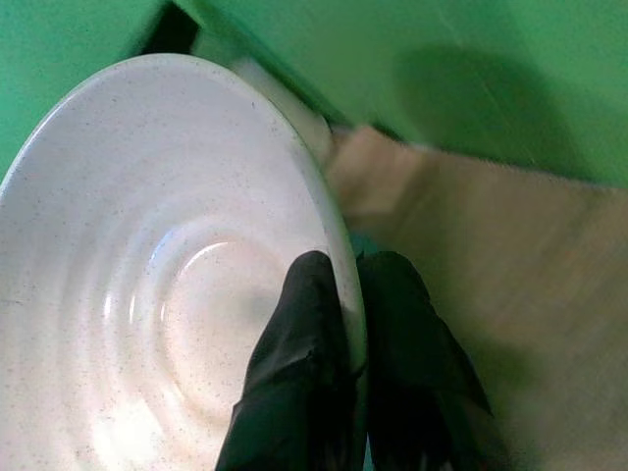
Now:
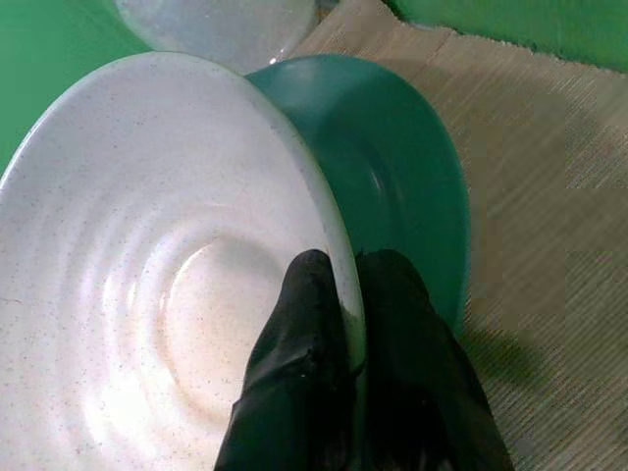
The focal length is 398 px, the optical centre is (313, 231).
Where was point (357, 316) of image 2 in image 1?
on the gripper
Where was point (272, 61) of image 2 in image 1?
hidden
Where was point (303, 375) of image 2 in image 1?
on the gripper
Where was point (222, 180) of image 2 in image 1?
moved
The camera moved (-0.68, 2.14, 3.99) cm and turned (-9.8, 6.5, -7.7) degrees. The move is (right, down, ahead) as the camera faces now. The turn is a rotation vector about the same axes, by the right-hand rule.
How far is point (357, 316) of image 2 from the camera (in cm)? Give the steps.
Match in image 1: it moves with the camera, so can't triangulate
Depth: about 6.8 cm
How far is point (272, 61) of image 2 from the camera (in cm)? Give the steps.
Match in image 1: hidden, so can't triangulate
Depth: about 26.8 cm
